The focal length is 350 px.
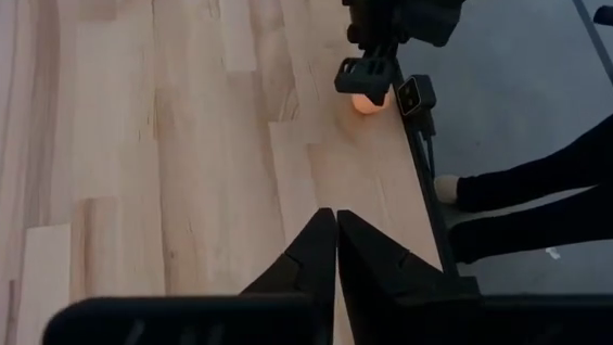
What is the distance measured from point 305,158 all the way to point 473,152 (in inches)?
49.44

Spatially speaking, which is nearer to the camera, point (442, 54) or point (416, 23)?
point (416, 23)

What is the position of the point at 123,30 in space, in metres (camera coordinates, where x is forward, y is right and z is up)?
(0.465, -0.246, 0.190)

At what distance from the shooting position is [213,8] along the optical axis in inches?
19.94

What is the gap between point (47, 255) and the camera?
14.40 inches

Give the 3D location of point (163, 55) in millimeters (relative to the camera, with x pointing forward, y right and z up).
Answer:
(466, -192, 156)

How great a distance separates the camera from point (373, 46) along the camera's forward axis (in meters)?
0.389

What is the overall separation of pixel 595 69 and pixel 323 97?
2.028 meters

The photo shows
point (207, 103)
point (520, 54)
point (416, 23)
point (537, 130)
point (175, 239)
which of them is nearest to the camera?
point (416, 23)

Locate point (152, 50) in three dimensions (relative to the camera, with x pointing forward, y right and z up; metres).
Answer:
(0.466, -0.206, 0.164)

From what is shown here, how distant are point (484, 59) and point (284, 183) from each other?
5.278ft

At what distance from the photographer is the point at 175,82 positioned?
45.8cm

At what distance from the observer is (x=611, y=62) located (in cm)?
186.3

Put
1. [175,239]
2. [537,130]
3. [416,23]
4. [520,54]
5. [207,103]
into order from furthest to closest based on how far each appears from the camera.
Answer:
1. [520,54]
2. [537,130]
3. [207,103]
4. [175,239]
5. [416,23]

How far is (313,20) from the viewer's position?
0.538 meters

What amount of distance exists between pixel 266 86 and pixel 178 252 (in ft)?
0.801

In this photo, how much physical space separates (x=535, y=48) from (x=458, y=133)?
29.26 inches

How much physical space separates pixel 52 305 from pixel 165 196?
0.152 meters

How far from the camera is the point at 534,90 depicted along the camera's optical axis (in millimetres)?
1678

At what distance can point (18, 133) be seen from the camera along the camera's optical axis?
1.301 feet

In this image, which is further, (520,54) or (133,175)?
(520,54)

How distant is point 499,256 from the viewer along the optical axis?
4.627 ft

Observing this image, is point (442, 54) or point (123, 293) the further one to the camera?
point (442, 54)
